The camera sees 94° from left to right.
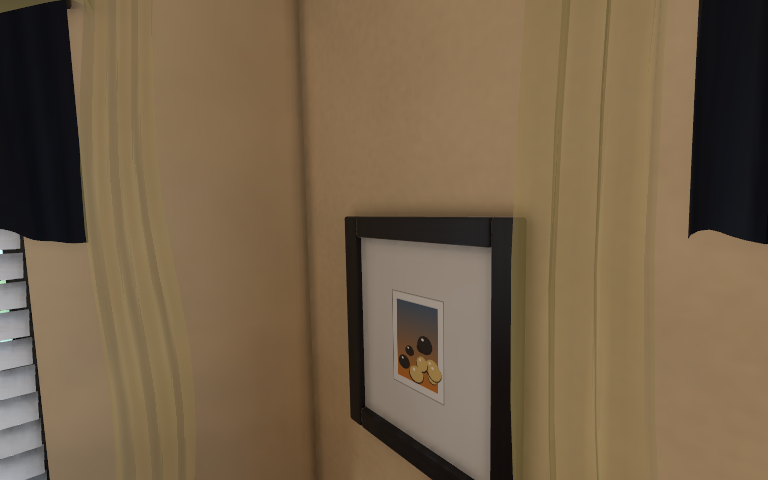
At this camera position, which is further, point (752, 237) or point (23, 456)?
point (23, 456)

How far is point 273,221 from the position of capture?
0.848m

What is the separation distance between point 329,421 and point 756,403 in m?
0.803

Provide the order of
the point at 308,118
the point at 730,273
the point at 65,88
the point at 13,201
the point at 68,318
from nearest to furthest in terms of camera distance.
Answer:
the point at 730,273
the point at 13,201
the point at 65,88
the point at 68,318
the point at 308,118

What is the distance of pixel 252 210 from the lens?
815mm

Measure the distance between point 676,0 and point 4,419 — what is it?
108.3 centimetres

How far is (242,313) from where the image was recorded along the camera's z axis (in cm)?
81.2

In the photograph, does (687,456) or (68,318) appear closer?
(687,456)

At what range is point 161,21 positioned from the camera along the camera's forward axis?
68.3 centimetres

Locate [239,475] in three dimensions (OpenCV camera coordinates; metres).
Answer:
(-0.336, 0.548, 0.828)

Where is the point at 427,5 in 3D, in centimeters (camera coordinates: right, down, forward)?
(6.8, -36.6, 55.5)

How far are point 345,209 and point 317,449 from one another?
25.91 inches

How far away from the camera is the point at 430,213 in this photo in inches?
22.91

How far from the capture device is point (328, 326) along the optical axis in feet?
2.821

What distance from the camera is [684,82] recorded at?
0.330 metres

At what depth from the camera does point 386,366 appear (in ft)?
2.244

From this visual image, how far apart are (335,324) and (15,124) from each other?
64.4cm

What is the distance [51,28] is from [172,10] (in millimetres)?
219

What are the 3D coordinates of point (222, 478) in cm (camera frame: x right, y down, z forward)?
(-36.4, 53.8, 80.3)

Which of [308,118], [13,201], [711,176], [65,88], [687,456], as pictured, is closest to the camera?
[711,176]

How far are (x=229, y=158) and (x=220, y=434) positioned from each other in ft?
2.012

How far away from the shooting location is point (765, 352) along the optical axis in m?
0.302

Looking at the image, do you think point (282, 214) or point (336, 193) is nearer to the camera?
point (336, 193)
